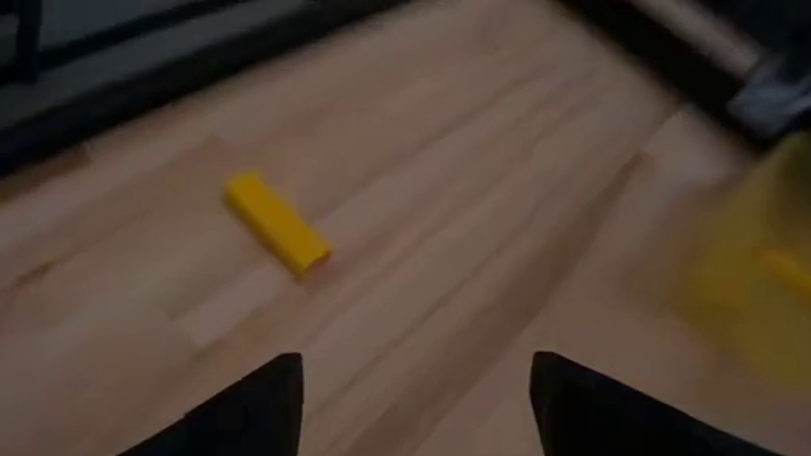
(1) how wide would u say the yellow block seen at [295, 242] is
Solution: 2.6cm
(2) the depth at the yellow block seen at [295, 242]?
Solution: 30.9cm
